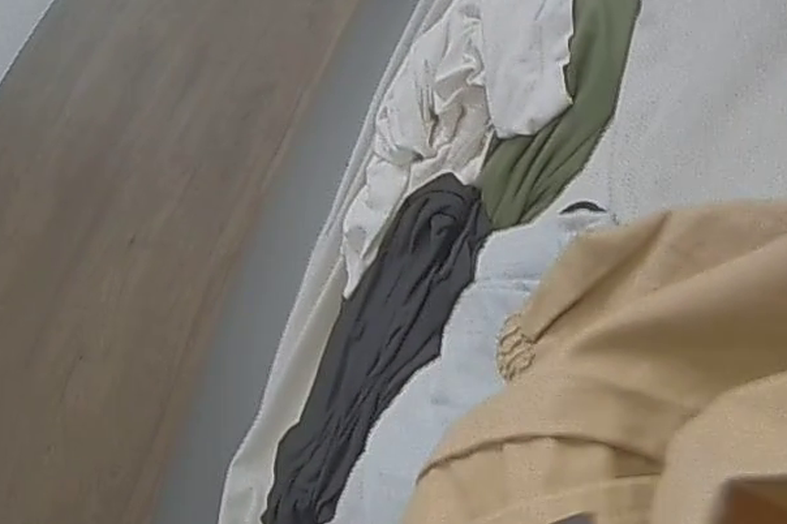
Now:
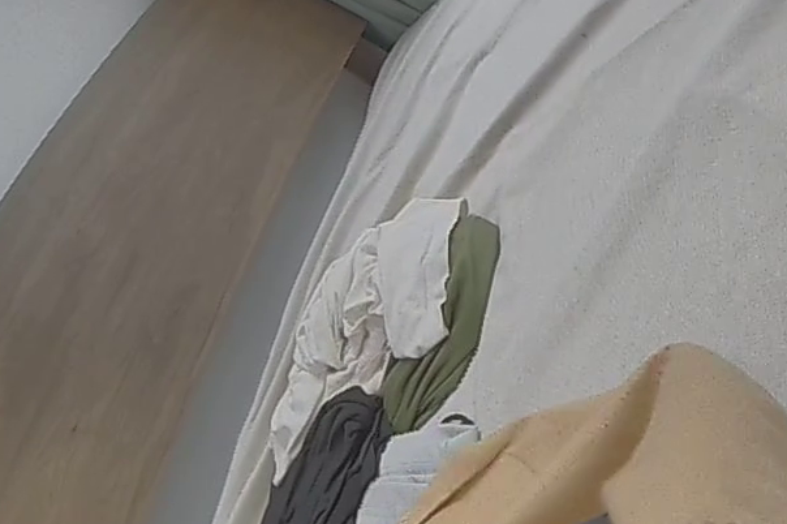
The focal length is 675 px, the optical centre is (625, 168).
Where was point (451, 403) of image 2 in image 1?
[575, 188]
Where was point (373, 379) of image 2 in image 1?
[470, 166]
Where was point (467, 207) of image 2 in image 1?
out of view
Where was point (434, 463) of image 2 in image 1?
[549, 263]
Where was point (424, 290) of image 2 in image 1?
[540, 50]
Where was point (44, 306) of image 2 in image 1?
[102, 109]
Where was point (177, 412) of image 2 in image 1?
[247, 223]
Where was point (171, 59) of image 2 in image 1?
out of view
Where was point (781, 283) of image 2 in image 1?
out of view
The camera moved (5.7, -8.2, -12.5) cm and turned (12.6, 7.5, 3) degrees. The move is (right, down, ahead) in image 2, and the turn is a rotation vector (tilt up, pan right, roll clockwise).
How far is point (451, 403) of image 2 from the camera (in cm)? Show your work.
Same point in image 1: (575, 188)
Lens distortion: too large to triangulate
Estimated depth: about 51.1 cm
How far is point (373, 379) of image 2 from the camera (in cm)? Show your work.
Same point in image 1: (470, 166)
Lens distortion: too large to triangulate
Estimated depth: about 57.9 cm
